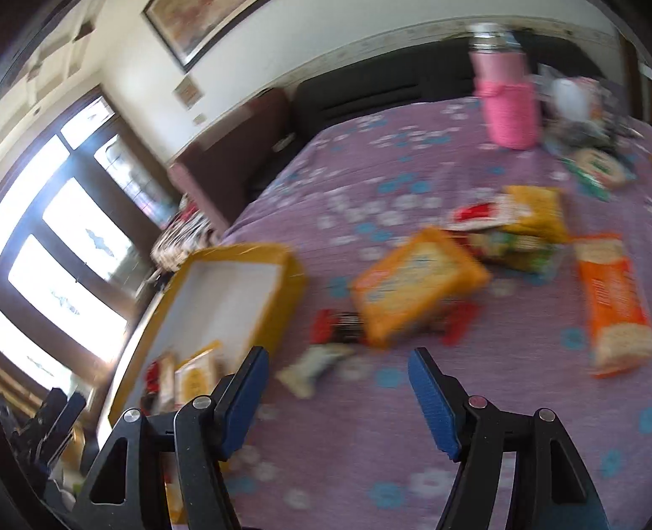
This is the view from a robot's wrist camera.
how far the spot at 413,314 from the spot at 206,225
(Unit: mm) Leave out the unit.
=> 1831
How far off is the spot at 256,393 from whoever took this picture (mm)? Leave out the unit.
=> 92
Report the depth value at the spot at 129,190. (Unit: mm) Leave out the unit.
=> 2332
Does the spot at 413,314 sit beyond the 70 mm mark from the camera?
=> yes
